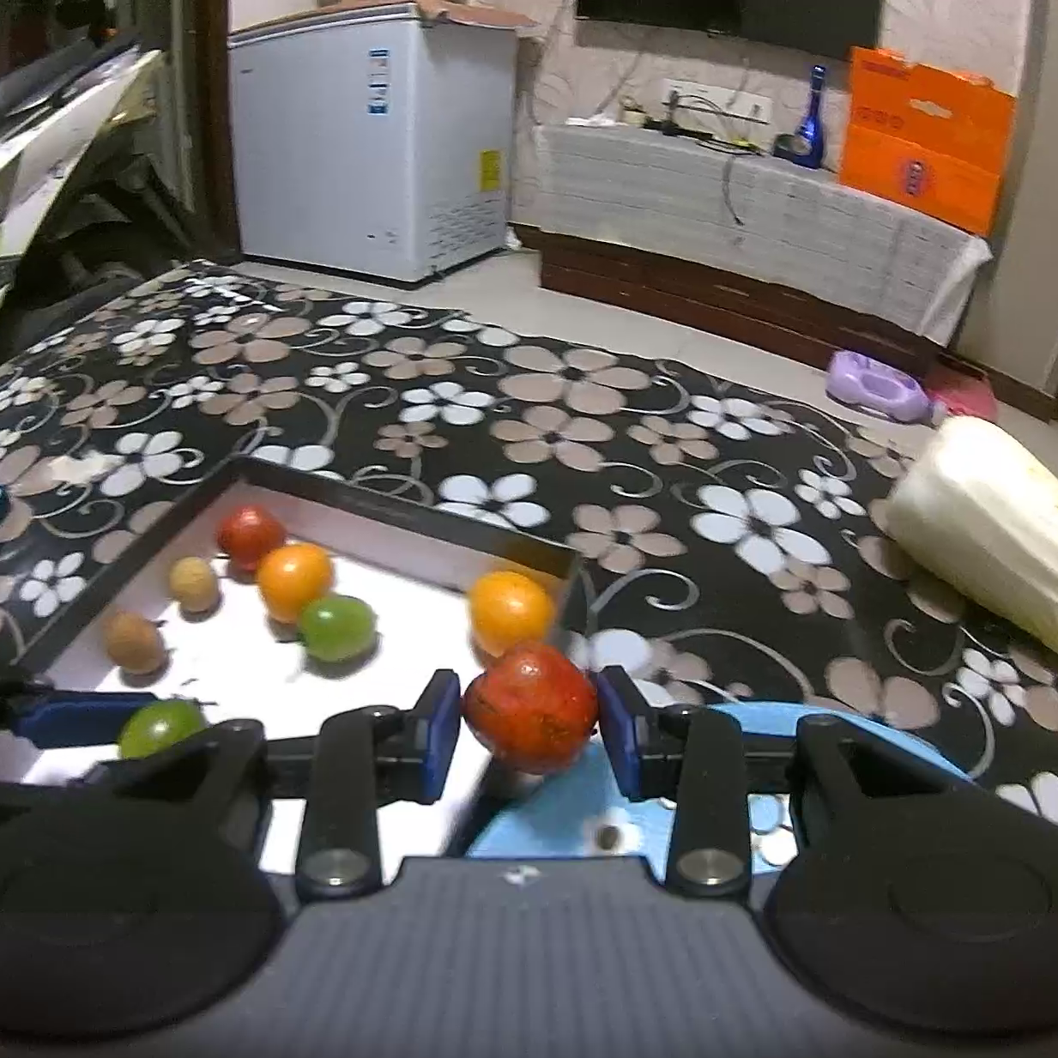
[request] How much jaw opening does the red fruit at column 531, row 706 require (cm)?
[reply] About 2.7 cm across.
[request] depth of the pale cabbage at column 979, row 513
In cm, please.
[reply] Roughly 25.4 cm from the viewpoint.
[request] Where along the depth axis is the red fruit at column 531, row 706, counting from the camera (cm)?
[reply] The camera is 13.1 cm from the red fruit at column 531, row 706.
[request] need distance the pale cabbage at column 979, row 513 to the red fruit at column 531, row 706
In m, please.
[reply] Somewhere around 0.256 m.
